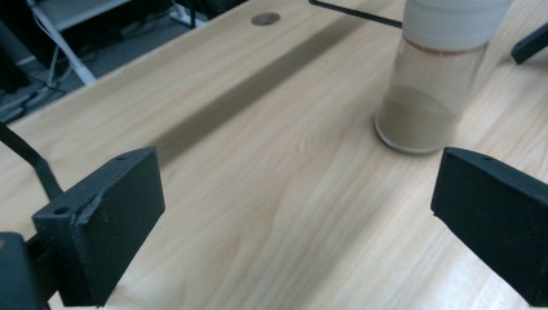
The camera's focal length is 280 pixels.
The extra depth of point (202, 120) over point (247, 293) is 11.9 cm.
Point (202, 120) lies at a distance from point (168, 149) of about 4.8 cm.
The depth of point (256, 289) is 18.8 cm.
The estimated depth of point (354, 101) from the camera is 29.3 cm.
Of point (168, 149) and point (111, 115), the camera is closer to point (168, 149).
